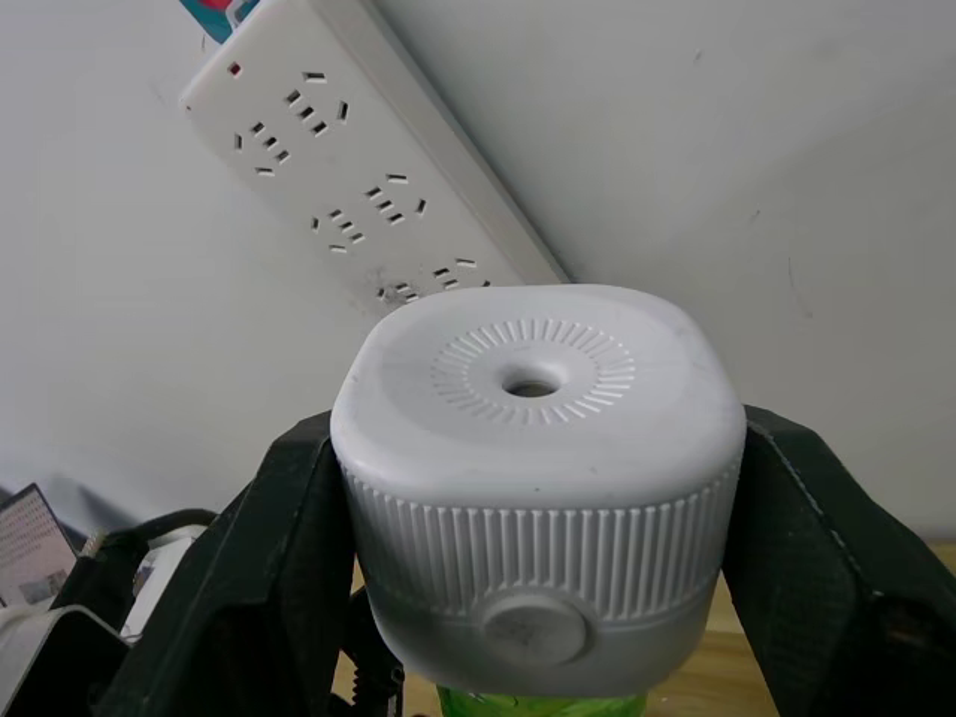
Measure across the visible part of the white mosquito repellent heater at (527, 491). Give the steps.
True size: about 4.7 cm
Edge pixels: (348, 491), (734, 491)
Size in pixels = 734 - 348 = 386 px
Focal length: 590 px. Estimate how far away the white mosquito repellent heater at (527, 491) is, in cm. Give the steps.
Depth = focal length * true size / size in pixels = 590 * 4.7 / 386 = 7.2 cm
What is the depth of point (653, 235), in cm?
23.9
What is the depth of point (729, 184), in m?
0.21
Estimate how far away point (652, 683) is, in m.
0.08
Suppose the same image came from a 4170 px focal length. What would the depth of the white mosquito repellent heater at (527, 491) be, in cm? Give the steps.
Depth = focal length * true size / size in pixels = 4170 * 4.7 / 386 = 50.8 cm
